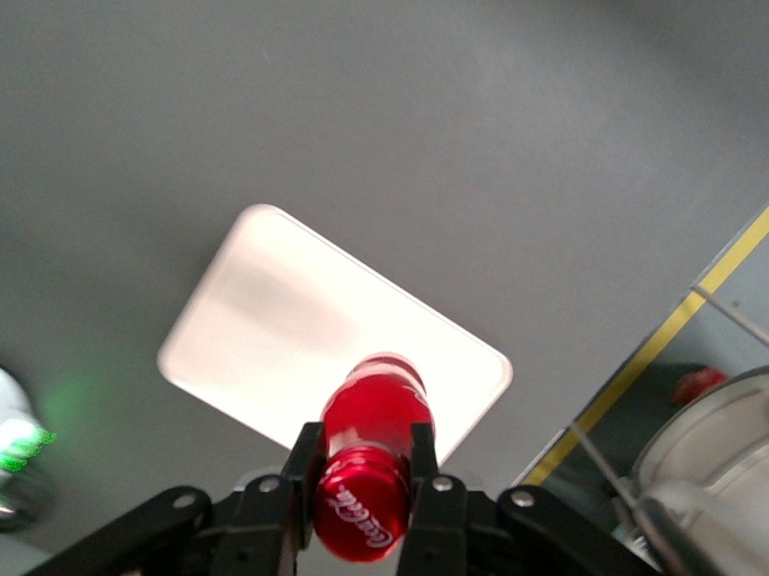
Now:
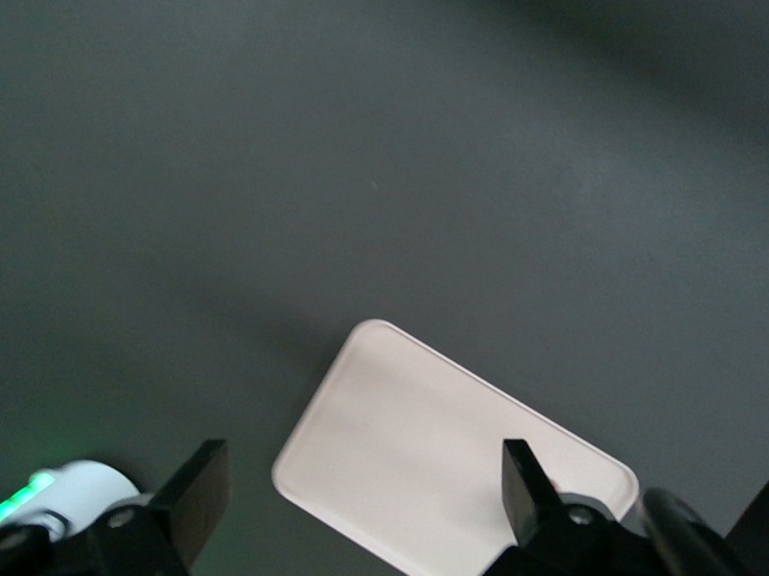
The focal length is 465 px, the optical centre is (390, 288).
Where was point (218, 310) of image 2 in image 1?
[90, 184]
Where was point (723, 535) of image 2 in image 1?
[575, 414]
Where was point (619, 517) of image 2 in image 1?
[493, 399]
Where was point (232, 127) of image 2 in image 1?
out of view
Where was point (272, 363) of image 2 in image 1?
[154, 245]
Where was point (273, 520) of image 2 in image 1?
[161, 404]
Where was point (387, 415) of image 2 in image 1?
[277, 303]
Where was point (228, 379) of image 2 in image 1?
[106, 261]
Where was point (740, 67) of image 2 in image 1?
out of view
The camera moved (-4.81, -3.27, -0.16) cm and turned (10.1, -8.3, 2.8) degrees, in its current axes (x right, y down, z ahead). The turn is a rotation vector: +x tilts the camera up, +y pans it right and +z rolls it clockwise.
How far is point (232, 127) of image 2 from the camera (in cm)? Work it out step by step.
Match in image 1: out of view, so can't triangulate
Depth ≈ 53.6 cm
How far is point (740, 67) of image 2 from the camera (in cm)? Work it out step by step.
Match in image 1: out of view, so can't triangulate
Depth ≈ 47.4 cm
